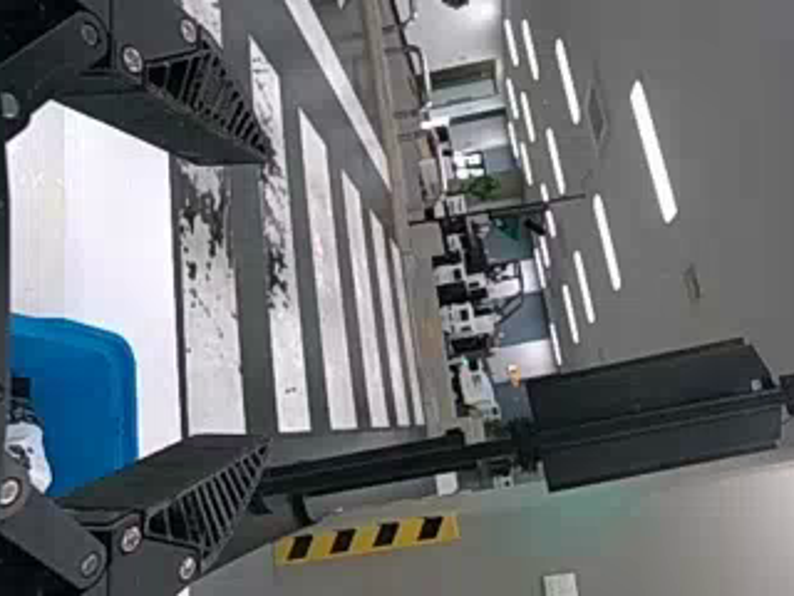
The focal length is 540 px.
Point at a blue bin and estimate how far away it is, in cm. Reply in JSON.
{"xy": [73, 396], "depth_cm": 40.7}
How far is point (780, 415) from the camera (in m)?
1.563
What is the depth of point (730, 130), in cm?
329.3
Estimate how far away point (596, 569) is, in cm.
211.9
